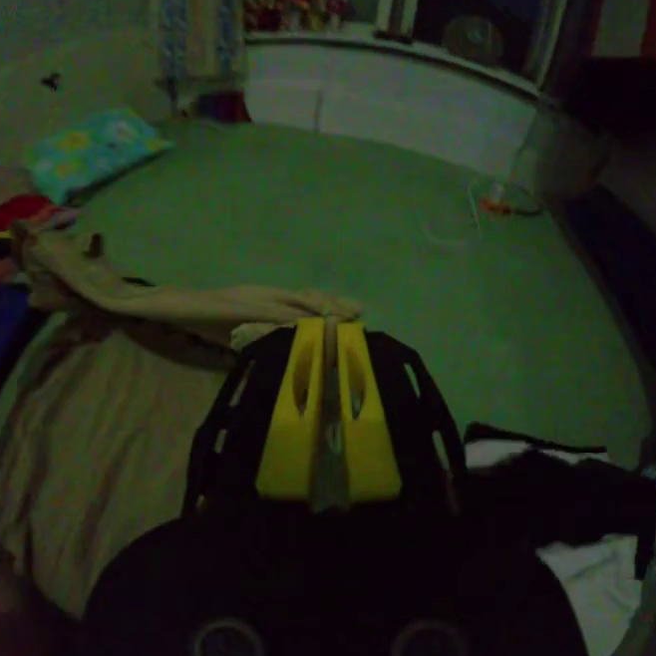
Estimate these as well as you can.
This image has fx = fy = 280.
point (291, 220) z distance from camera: 59.4 cm
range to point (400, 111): 98.3 cm
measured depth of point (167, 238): 53.1 cm
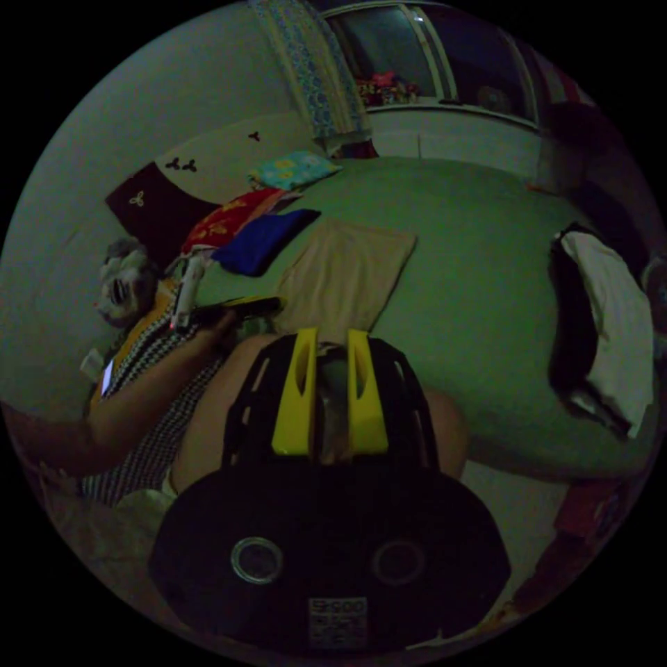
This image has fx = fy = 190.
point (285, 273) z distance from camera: 44.6 cm
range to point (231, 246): 55.9 cm
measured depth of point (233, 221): 69.4 cm
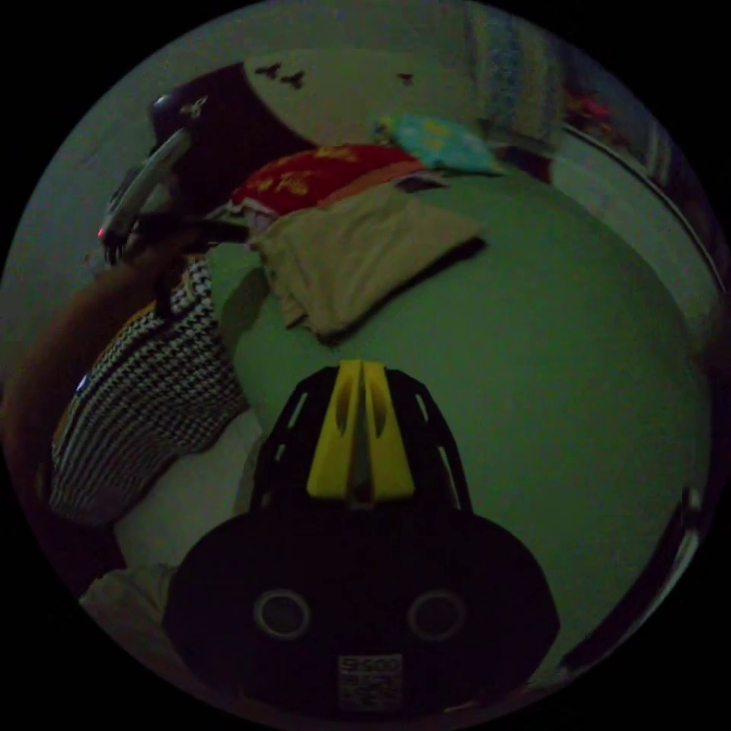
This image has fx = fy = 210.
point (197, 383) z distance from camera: 48.7 cm
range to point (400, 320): 25.4 cm
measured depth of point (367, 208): 29.2 cm
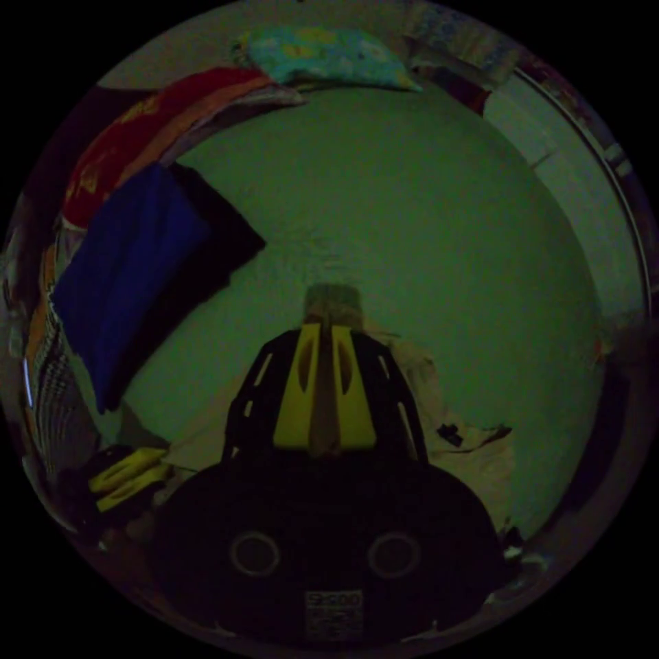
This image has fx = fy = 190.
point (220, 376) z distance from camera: 21.2 cm
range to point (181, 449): 20.5 cm
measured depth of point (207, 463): 21.0 cm
